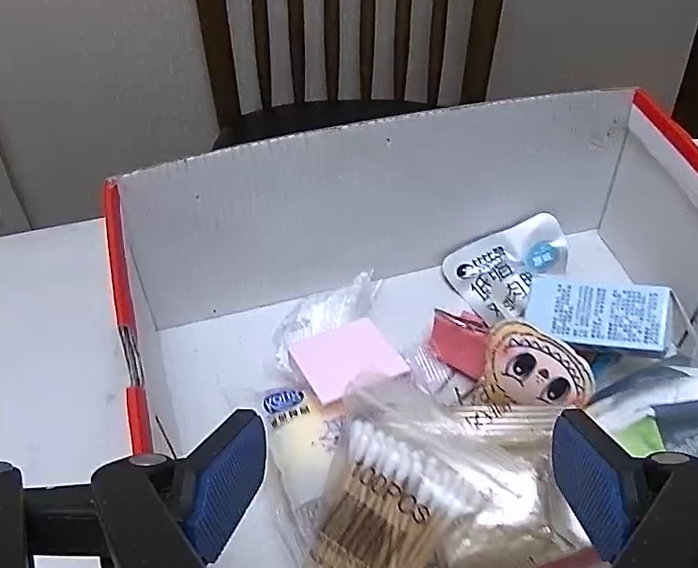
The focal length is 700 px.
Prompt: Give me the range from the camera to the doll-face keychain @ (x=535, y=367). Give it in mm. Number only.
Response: 298

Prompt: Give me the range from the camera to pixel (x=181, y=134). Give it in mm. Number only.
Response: 1135

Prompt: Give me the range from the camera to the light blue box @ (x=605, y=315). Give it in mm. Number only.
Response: 316

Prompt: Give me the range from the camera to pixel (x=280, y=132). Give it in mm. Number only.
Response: 1065

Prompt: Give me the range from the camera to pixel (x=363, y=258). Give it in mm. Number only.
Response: 384

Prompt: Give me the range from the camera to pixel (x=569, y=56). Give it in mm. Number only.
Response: 1191

